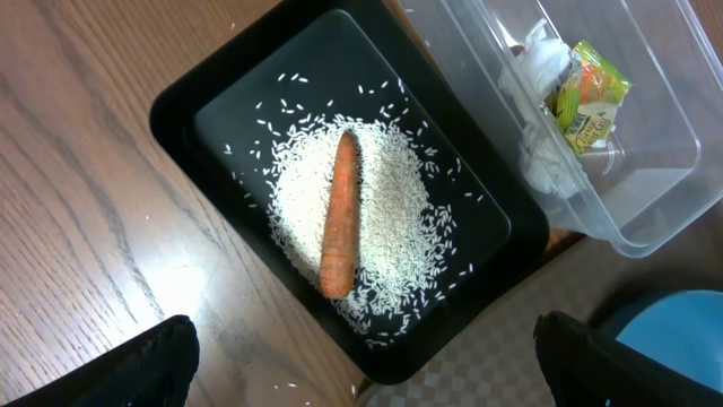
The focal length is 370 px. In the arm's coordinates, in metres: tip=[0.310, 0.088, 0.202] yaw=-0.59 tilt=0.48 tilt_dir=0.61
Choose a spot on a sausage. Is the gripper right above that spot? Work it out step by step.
Sausage: pixel (340, 215)
Going straight down, the gripper lands at: (315, 242)
Gap right in the image ≈ 0.017 m
Gap up in the image ≈ 0.023 m
Image right, in the arm's axes = (cos(yaw), sin(yaw)) = (cos(-0.59), sin(-0.59)) = (0.831, -0.556)
Image up, in the arm's axes = (-sin(yaw), cos(yaw)) = (0.556, 0.831)
Move = gap right × image right + gap up × image up = 0.017 × (0.831, -0.556) + 0.023 × (0.556, 0.831) = (0.027, 0.010) m
New position = tip + move = (0.310, 0.088) + (0.027, 0.010) = (0.337, 0.098) m
Distance to move = √(0.027² + 0.010²) = 0.029 m
Lined up (within 0.02 m)? 0.029 ≥ 0.02, so no
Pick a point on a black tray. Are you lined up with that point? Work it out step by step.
Black tray: pixel (181, 102)
Going straight down, the gripper lands at: (315, 242)
Gap right in the image ≈ -0.098 m
Gap up in the image ≈ 0.104 m
Image right, in the arm's axes = (cos(yaw), sin(yaw)) = (cos(-0.59), sin(-0.59)) = (0.831, -0.556)
Image up, in the arm's axes = (-sin(yaw), cos(yaw)) = (0.556, 0.831)
Move = gap right × image right + gap up × image up = -0.098 × (0.831, -0.556) + 0.104 × (0.556, 0.831) = (-0.024, 0.141) m
New position = tip + move = (0.310, 0.088) + (-0.024, 0.141) = (0.286, 0.229) m
Distance to move = √((-0.024)² + 0.141²) = 0.143 m
Lined up (within 0.02 m)? 0.143 ≥ 0.02, so no
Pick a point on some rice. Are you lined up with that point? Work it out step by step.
Rice: pixel (384, 215)
Going straight down, the gripper lands at: (315, 242)
Gap right in the image ≈ 0.057 m
Gap up in the image ≈ 0.023 m
Image right, in the arm's axes = (cos(yaw), sin(yaw)) = (cos(-0.59), sin(-0.59)) = (0.831, -0.556)
Image up, in the arm's axes = (-sin(yaw), cos(yaw)) = (0.556, 0.831)
Move = gap right × image right + gap up × image up = 0.057 × (0.831, -0.556) + 0.023 × (0.556, 0.831) = (0.060, -0.013) m
New position = tip + move = (0.310, 0.088) + (0.060, -0.013) = (0.370, 0.075) m
Distance to move = √(0.060² + (-0.013)²) = 0.061 m
Lined up (within 0.02 m)? 0.061 ≥ 0.02, so no
